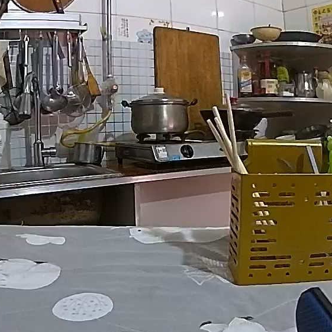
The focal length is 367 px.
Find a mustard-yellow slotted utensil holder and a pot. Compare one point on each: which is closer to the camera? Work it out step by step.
Mustard-yellow slotted utensil holder: at (294, 229), depth ≈ 39.0 cm
Pot: at (158, 116), depth ≈ 146.4 cm
Comparison: 39.0 < 146.4
Closer to the camera: mustard-yellow slotted utensil holder
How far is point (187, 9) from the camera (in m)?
1.886
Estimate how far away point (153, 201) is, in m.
1.316
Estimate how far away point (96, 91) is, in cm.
164.2
